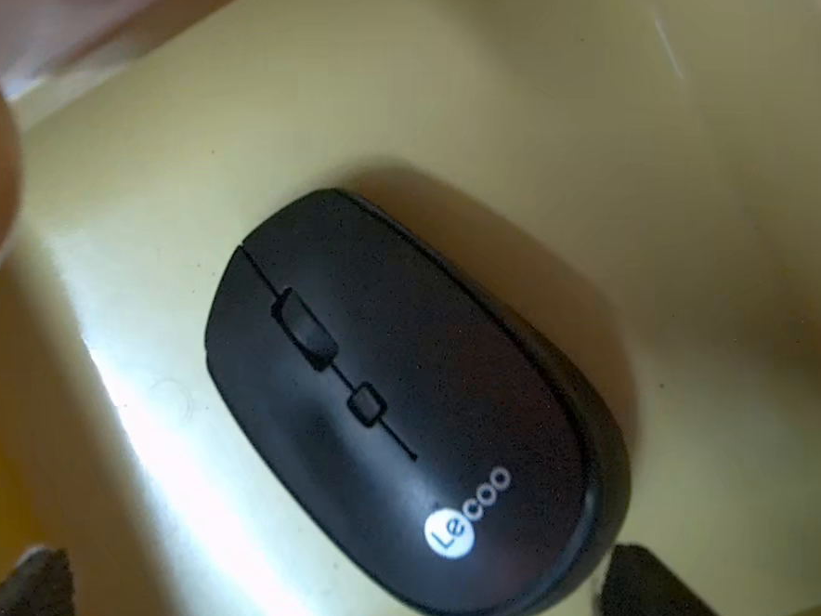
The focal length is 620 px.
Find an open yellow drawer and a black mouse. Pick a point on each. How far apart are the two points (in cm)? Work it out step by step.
Open yellow drawer: pixel (710, 111), depth ≈ 13.2 cm
Black mouse: pixel (405, 409), depth ≈ 12.3 cm
Offset in the image plane ≈ 8.6 cm
Depth offset = 13.2 − 12.3 = 0.9 cm
Distance = √(offset in the image plane² + depth offset²) = √(8.6² + 0.9²) = 8.6 cm
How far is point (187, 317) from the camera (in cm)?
16.0
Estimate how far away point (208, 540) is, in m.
0.17
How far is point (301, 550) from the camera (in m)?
0.16
